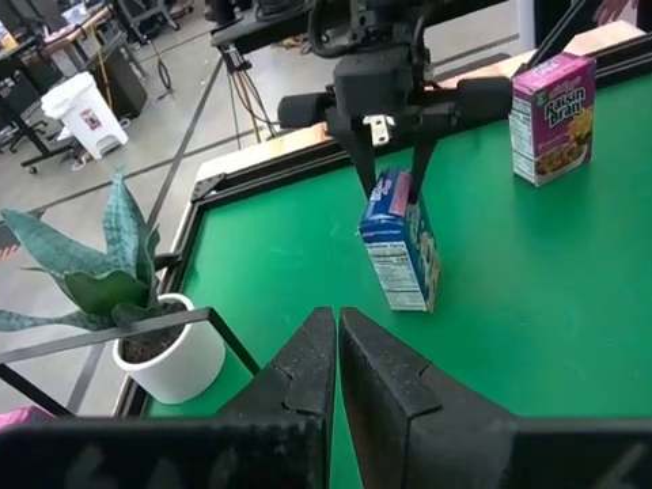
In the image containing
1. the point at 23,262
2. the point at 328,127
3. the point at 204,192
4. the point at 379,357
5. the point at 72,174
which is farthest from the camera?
the point at 72,174

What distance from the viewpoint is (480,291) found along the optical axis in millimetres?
443

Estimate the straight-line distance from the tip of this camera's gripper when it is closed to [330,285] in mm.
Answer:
406

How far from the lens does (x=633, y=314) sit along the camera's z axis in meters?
0.377

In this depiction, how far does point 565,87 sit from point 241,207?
1.520ft

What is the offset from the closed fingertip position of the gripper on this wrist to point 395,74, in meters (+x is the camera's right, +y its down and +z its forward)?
(0.044, -0.134, 0.188)

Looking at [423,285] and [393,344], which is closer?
[393,344]

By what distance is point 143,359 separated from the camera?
441 mm

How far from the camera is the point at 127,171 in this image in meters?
3.237

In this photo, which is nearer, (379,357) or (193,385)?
(379,357)

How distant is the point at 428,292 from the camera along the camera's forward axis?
437 millimetres

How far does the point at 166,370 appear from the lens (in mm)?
427

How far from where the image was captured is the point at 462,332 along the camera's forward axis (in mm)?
417

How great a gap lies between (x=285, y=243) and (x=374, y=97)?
1.049 ft

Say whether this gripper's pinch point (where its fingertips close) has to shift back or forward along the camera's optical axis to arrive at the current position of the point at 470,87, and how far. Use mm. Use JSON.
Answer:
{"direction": "forward", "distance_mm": 223}

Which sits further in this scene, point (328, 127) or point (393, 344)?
point (328, 127)

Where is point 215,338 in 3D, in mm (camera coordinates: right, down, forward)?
(-122, 104, 475)

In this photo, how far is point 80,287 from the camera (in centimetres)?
32.5

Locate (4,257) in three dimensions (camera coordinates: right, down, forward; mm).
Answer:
(-2218, 88, 2865)

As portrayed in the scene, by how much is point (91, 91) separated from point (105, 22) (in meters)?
1.768

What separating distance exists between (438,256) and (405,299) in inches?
2.85

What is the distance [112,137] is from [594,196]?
12.872ft

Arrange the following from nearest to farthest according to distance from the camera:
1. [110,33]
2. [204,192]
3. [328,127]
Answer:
[328,127], [204,192], [110,33]

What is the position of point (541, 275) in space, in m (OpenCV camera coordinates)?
(0.206, 0.029, 0.435)

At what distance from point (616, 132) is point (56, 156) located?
4.690 meters

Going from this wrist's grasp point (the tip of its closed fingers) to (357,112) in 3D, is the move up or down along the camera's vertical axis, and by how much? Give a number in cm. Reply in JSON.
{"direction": "up", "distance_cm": 11.6}

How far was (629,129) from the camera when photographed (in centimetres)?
54.0
